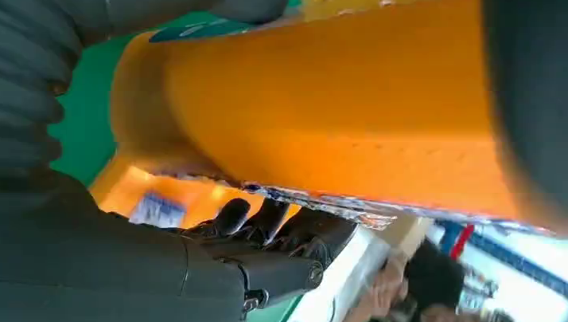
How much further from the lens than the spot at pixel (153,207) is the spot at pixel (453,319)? It's 0.901 m deeper.
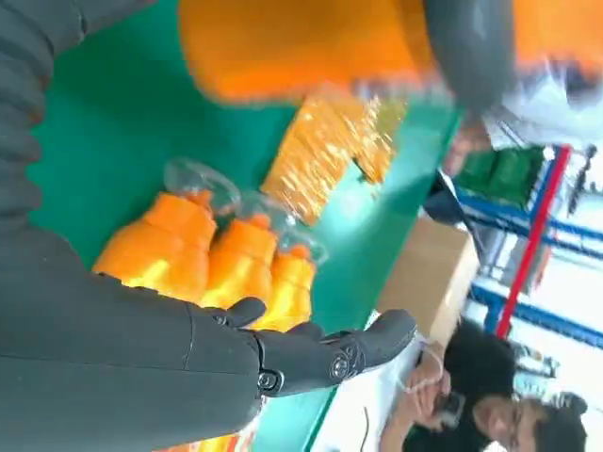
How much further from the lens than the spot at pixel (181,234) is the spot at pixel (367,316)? It's 0.505 m deeper.
